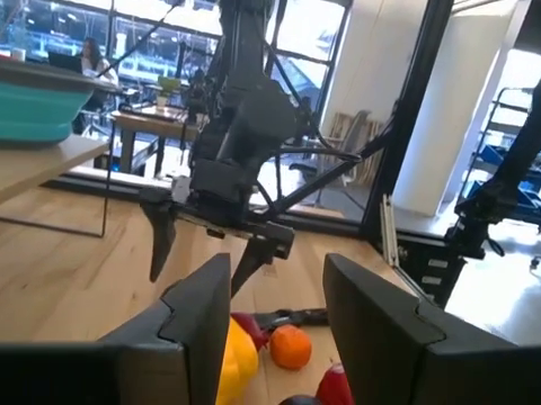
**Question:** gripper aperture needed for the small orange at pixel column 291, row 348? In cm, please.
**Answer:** 4.1 cm

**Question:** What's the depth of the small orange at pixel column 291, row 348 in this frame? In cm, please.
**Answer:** 35.8 cm

